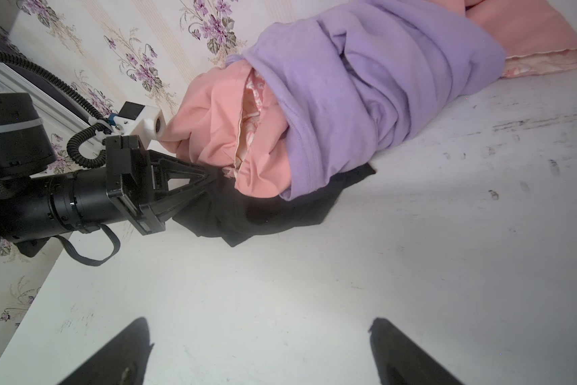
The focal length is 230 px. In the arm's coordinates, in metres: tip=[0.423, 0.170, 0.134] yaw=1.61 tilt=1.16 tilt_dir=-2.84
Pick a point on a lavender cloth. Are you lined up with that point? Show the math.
Lavender cloth: pixel (367, 86)
Spot straight below the gripper: (336, 348)
Offset right in the picture: about 0.083 m
Offset up in the picture: about 0.173 m
Picture right, in the arm's axes = (cos(yaw), sin(yaw)) = (cos(1.61), sin(1.61)) = (-0.039, 0.999)
Picture up, in the arm's axes = (-sin(yaw), cos(yaw)) = (-0.999, -0.039)
Move = offset right * picture right + offset up * picture up = 0.083 * (-0.039, 0.999) + 0.173 * (-0.999, -0.039) = (-0.176, 0.076) m
New position = tip + move = (0.423, 0.170) + (-0.176, 0.076) = (0.247, 0.246) m
Length of the move = sqrt((-0.176)^2 + 0.076^2) = 0.192 m
Lined up (within 0.02 m)? 0.192 >= 0.02, so no
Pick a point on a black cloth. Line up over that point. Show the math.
Black cloth: pixel (266, 213)
Spot straight below the gripper: (336, 348)
Offset right in the picture: about -0.041 m
Offset up in the picture: about 0.115 m
Picture right, in the arm's axes = (cos(yaw), sin(yaw)) = (cos(1.61), sin(1.61)) = (-0.039, 0.999)
Picture up, in the arm's axes = (-sin(yaw), cos(yaw)) = (-0.999, -0.039)
Move = offset right * picture right + offset up * picture up = -0.041 * (-0.039, 0.999) + 0.115 * (-0.999, -0.039) = (-0.113, -0.045) m
New position = tip + move = (0.423, 0.170) + (-0.113, -0.045) = (0.310, 0.125) m
Length of the move = sqrt((-0.113)^2 + (-0.045)^2) = 0.122 m
Lined up before moving (within 0.02 m)? 0.122 >= 0.02, so no
